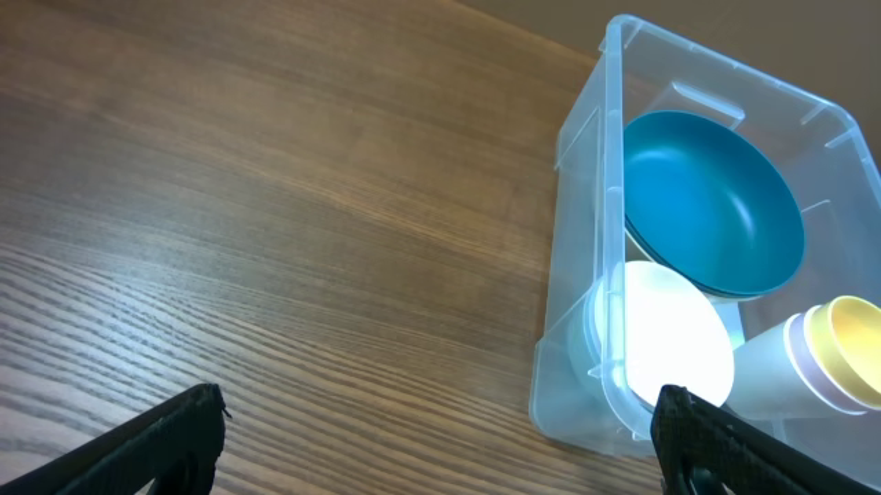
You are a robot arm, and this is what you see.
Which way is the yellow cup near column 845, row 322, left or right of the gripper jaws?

The lateral correction needed for the yellow cup near column 845, row 322 is to the right.

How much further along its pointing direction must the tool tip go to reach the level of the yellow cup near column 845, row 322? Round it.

The along-axis distance from the fingertips to the yellow cup near column 845, row 322 works out to 19 cm.

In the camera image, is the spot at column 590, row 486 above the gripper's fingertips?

No.

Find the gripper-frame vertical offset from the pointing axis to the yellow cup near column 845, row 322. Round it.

In the end effector's frame, the vertical correction needed to align with the yellow cup near column 845, row 322 is 11 cm down.

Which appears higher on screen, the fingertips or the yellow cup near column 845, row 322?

The yellow cup near column 845, row 322 is higher in the camera image.

